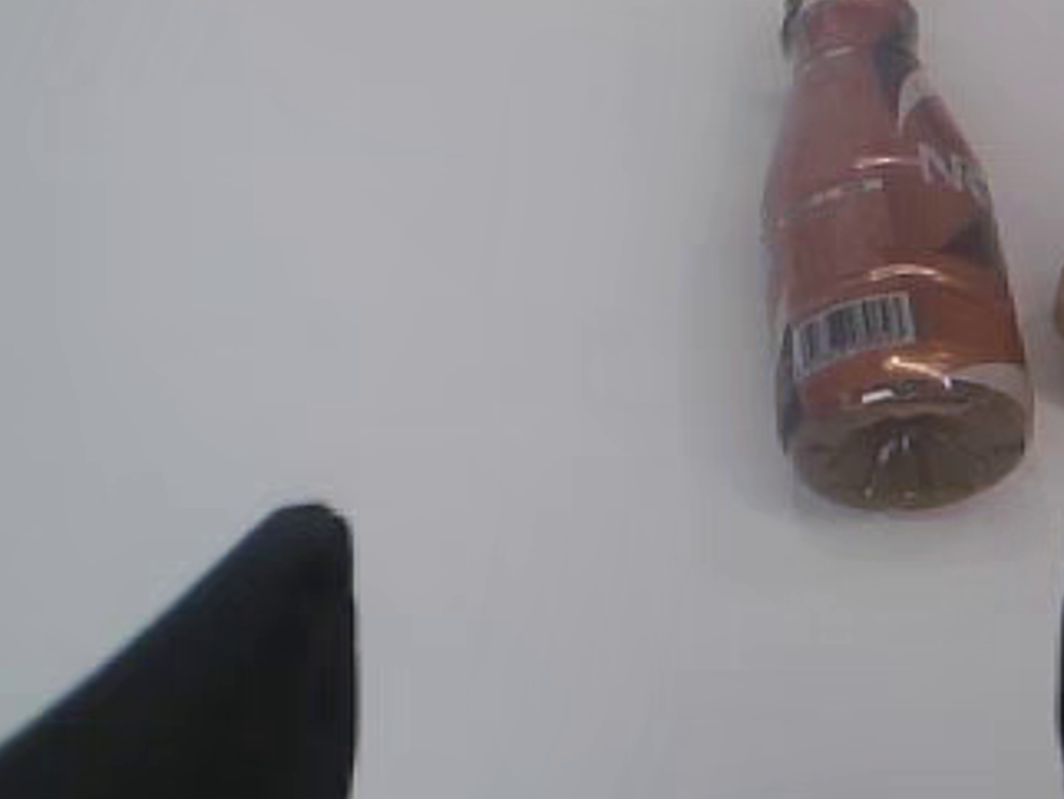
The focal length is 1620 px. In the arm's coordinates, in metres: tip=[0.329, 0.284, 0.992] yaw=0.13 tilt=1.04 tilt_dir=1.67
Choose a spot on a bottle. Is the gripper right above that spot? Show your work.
Bottle: at (887, 275)
Where the gripper would land: below the picture
Offset right in the picture ≈ 0.050 m
Offset up in the picture ≈ 0.159 m
Picture right, in the arm's axes = (cos(yaw), sin(yaw)) = (cos(0.13), sin(0.13)) = (0.992, 0.130)
Picture up, in the arm's axes = (-sin(yaw), cos(yaw)) = (-0.130, 0.992)
Move = offset right × picture right + offset up × picture up = 0.050 × (0.992, 0.130) + 0.159 × (-0.130, 0.992) = (0.029, 0.164) m
Goal = tip + move = (0.329, 0.284) + (0.029, 0.164) = (0.358, 0.448) m
Distance to move = √(0.029² + 0.164²) = 0.167 m
Lined up (within 0.02 m)? 0.167 ≥ 0.02, so no
